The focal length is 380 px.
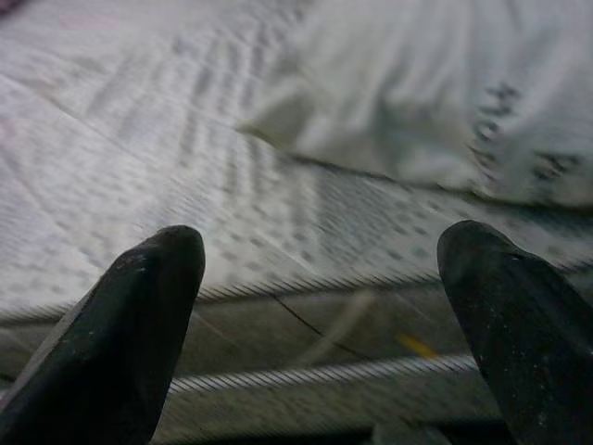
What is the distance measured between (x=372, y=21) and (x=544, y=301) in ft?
0.80

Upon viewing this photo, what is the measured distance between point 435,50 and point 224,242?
18.7cm

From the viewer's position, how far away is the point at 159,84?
0.49 metres

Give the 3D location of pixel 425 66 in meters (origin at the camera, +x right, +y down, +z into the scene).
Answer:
(0.079, -0.097, 0.236)

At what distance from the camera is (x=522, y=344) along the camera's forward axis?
2.64 inches

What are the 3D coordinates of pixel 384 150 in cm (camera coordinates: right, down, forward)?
(6.2, -5.2, 28.1)

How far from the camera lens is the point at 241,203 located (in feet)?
0.98

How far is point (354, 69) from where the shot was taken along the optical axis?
0.26 meters

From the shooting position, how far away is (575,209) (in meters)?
0.24

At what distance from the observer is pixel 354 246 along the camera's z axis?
0.842 ft

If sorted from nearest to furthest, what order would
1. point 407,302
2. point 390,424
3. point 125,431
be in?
1. point 125,431
2. point 407,302
3. point 390,424

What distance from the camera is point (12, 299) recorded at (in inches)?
10.03

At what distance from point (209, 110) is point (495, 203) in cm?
30.4

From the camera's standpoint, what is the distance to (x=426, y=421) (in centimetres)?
33.5

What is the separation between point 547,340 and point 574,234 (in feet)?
0.74

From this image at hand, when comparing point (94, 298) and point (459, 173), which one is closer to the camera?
point (94, 298)

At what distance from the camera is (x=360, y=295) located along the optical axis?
239 mm

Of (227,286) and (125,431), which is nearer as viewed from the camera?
(125,431)

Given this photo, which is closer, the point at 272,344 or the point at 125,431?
the point at 125,431

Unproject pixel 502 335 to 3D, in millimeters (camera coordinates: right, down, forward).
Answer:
(39, 22, 73)

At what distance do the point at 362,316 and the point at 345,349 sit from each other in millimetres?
28

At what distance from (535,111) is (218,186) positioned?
0.23m

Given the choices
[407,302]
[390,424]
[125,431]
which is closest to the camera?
[125,431]
